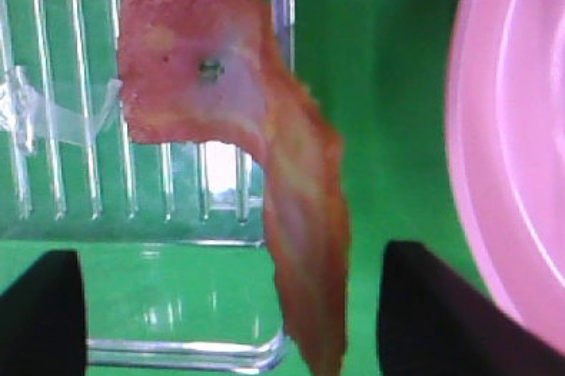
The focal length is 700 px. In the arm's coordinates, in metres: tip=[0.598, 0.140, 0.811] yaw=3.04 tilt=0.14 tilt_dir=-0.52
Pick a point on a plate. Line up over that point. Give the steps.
Plate: pixel (538, 106)
Going straight down, the gripper lands at: (256, 151)
Error right in the picture ≈ 0.069 m
Error up in the picture ≈ 0.017 m
Picture right, in the arm's axes = (cos(yaw), sin(yaw)) = (cos(3.04), sin(3.04)) = (-0.995, 0.101)
Picture up, in the arm's axes = (-sin(yaw), cos(yaw)) = (-0.101, -0.995)
Move = error right × picture right + error up × picture up = 0.069 × (-0.995, 0.101) + 0.017 × (-0.101, -0.995) = (-0.070, -0.010) m
New position = tip + move = (0.598, 0.140) + (-0.070, -0.010) = (0.528, 0.130) m
Length of the move = √((-0.070)² + (-0.010)²) = 0.071 m
Lined up before the move (within 0.02 m)? 0.071 ≥ 0.02, so no
